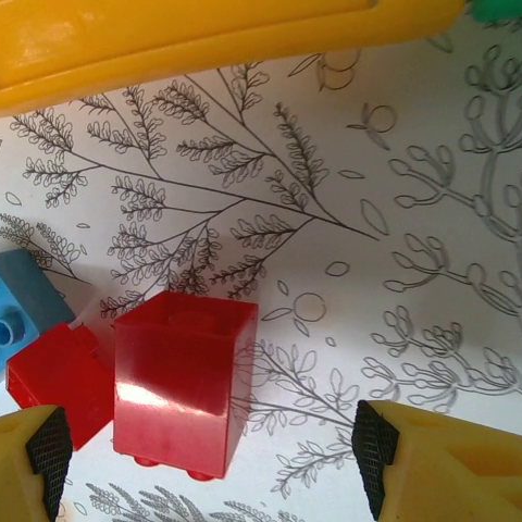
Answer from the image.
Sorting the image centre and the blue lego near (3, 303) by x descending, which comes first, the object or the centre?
The centre
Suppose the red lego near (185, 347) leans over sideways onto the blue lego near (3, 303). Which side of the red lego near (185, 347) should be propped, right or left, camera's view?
Left
